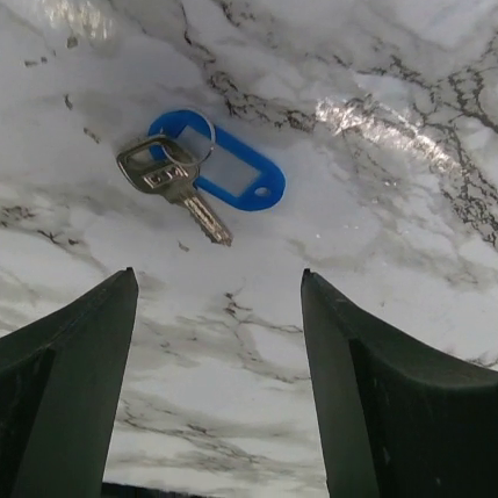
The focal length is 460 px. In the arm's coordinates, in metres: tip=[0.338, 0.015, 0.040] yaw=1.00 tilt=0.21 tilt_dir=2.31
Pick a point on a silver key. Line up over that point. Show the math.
Silver key: pixel (163, 178)
Where the gripper would land: (216, 236)
Error right in the picture ≈ -0.017 m
Error up in the picture ≈ 0.027 m
Picture right, in the arm's axes = (cos(yaw), sin(yaw)) = (cos(1.00), sin(1.00)) = (0.540, 0.841)
Picture up, in the arm's axes = (-sin(yaw), cos(yaw)) = (-0.841, 0.540)
Move = error right × picture right + error up × picture up = -0.017 × (0.540, 0.841) + 0.027 × (-0.841, 0.540) = (-0.032, 0.000) m
Goal = tip + move = (0.338, 0.015) + (-0.032, 0.000) = (0.306, 0.015) m
Length of the move = √((-0.032)² + 0.000²) = 0.032 m
Lined up before the move (within 0.02 m)? 0.032 ≥ 0.02, so no
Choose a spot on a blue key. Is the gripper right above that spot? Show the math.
Blue key: pixel (264, 193)
Where the gripper would land: (216, 236)
Error right in the picture ≈ 0.017 m
Error up in the picture ≈ 0.018 m
Picture right, in the arm's axes = (cos(yaw), sin(yaw)) = (cos(1.00), sin(1.00)) = (0.540, 0.841)
Picture up, in the arm's axes = (-sin(yaw), cos(yaw)) = (-0.841, 0.540)
Move = error right × picture right + error up × picture up = 0.017 × (0.540, 0.841) + 0.018 × (-0.841, 0.540) = (-0.006, 0.024) m
Goal = tip + move = (0.338, 0.015) + (-0.006, 0.024) = (0.332, 0.039) m
Length of the move = √((-0.006)² + 0.024²) = 0.025 m
Lined up (within 0.02 m)? 0.025 ≥ 0.02, so no
